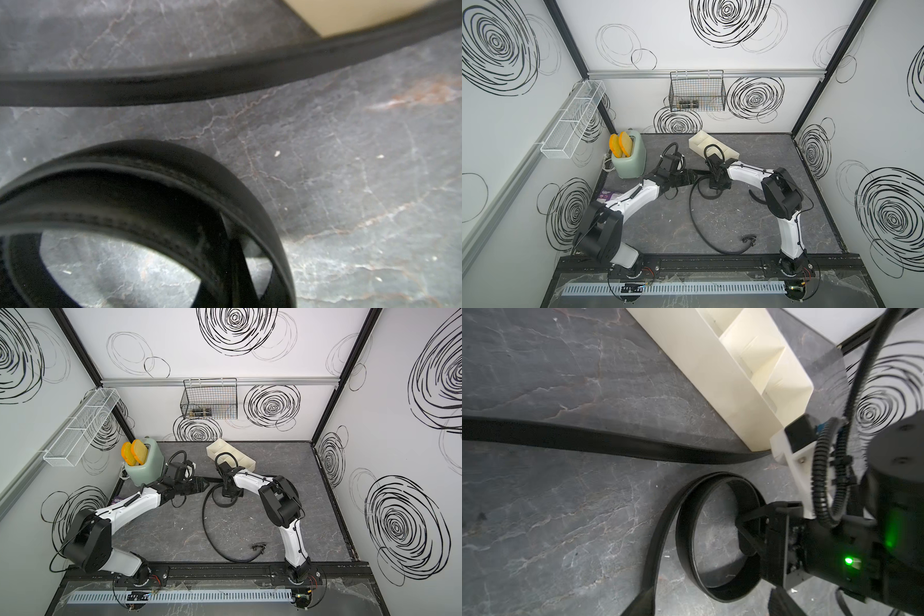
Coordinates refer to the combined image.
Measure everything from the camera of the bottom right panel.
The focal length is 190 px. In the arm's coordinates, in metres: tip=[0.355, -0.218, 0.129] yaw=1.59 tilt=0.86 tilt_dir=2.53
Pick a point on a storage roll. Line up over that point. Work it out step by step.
Storage roll: at (685, 540)
Where the gripper would land: (642, 557)
Error right in the image: about 0.037 m
Error up in the image: about 0.015 m
Image right, in the arm's axes = (cos(yaw), sin(yaw)) = (cos(1.59), sin(1.59)) = (-0.019, 1.000)
Image up, in the arm's axes = (-sin(yaw), cos(yaw)) = (-1.000, -0.019)
Move = error right * image right + error up * image up = 0.037 * (-0.019, 1.000) + 0.015 * (-1.000, -0.019) = (-0.016, 0.037) m
Target = tip + move = (0.355, -0.218) + (-0.016, 0.037) = (0.339, -0.181) m
Length of the move = sqrt((-0.016)^2 + 0.037^2) = 0.040 m
Lined up before the move (within 0.02 m)? 0.040 >= 0.02, so no
